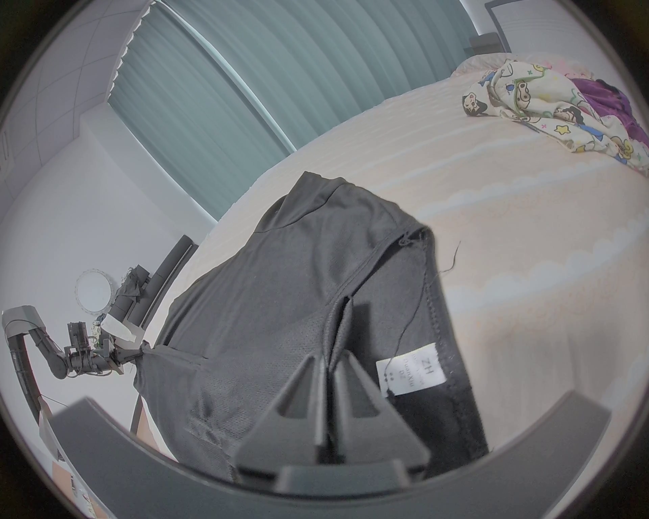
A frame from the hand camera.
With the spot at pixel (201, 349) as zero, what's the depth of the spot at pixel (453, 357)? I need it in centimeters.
-10.8cm.
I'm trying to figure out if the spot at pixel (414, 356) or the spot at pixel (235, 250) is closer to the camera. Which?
The spot at pixel (414, 356).
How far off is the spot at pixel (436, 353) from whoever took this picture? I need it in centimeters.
6.9cm.
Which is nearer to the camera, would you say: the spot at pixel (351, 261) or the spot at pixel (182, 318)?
The spot at pixel (351, 261).
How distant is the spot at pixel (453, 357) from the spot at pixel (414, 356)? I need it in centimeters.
1.9cm.
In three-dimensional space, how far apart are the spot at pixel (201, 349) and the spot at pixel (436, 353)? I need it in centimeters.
23.7cm.
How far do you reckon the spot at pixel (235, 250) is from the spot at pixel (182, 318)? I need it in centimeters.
17.9cm.
